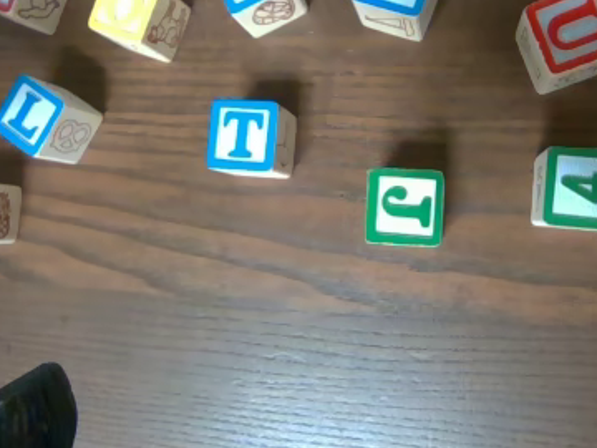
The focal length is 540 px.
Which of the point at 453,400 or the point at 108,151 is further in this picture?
the point at 108,151

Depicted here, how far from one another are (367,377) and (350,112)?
12.2 cm

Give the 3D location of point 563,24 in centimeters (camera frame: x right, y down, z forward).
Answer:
(10.1, -7.6, 19.4)

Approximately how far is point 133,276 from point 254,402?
0.087m

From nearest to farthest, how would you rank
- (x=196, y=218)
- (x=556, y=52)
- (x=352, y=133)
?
(x=556, y=52) → (x=352, y=133) → (x=196, y=218)

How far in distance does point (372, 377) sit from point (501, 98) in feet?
0.450

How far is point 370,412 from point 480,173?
11.8 cm

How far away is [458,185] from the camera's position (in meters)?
0.234

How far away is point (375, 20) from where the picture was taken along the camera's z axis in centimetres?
23.2

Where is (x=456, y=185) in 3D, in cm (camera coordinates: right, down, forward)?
(7.1, -1.7, 23.4)

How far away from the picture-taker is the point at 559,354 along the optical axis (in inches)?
8.75

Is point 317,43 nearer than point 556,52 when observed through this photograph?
No

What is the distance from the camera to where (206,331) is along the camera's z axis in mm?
266

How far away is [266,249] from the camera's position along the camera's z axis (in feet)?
0.847

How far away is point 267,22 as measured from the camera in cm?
24.9

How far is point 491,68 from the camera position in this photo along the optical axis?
0.756 ft

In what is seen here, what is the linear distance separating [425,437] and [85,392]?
0.560ft

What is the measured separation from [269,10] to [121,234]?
13.2 cm

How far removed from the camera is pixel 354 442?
246 millimetres

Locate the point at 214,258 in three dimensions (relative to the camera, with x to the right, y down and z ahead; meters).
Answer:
(-0.040, 0.016, 0.265)

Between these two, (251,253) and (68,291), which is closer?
(251,253)

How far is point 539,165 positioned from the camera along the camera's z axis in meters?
0.209

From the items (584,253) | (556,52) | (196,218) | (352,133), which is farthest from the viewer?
(196,218)
